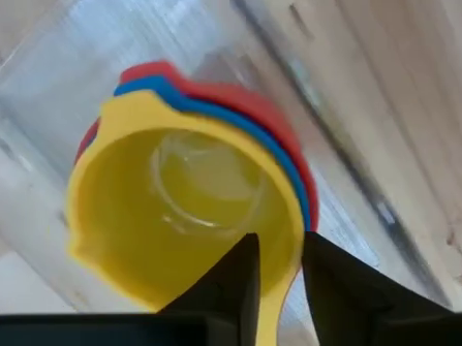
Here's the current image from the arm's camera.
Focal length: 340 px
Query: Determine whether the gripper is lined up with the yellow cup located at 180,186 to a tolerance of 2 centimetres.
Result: No
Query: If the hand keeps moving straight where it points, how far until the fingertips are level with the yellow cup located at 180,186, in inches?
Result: 1.6
